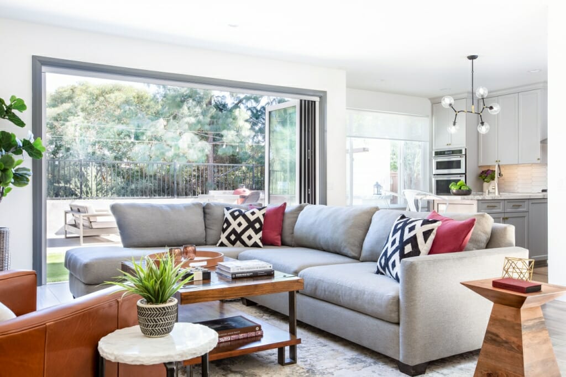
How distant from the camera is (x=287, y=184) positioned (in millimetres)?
6969

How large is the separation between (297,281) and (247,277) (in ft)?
0.91

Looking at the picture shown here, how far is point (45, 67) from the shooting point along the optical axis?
4.73 m

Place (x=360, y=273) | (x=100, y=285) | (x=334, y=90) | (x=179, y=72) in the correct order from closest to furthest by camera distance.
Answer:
(x=360, y=273) < (x=100, y=285) < (x=179, y=72) < (x=334, y=90)

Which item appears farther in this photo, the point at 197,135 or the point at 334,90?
the point at 197,135

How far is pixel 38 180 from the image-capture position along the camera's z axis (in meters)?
4.62

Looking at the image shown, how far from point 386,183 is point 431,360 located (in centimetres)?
588

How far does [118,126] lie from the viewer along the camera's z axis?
10461mm

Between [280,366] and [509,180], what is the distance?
6.61 metres

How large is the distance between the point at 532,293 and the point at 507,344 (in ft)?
0.86

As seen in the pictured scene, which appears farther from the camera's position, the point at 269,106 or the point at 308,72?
the point at 269,106

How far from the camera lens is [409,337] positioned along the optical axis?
2.43 meters

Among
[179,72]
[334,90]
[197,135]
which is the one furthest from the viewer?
[197,135]

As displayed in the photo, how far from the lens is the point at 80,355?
57.3 inches

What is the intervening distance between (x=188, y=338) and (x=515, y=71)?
251 inches

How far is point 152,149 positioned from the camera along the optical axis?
421 inches

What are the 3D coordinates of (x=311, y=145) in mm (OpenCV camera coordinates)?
(385, -583, 6570)

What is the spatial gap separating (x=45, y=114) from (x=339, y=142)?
358 cm

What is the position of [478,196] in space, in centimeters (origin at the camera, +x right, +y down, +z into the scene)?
(230, 9, 571)

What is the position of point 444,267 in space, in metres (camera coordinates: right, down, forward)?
(0.84, 0.41, 2.54)

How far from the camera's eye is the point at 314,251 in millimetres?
4027

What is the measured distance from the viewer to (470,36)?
199 inches

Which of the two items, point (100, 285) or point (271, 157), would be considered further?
point (271, 157)
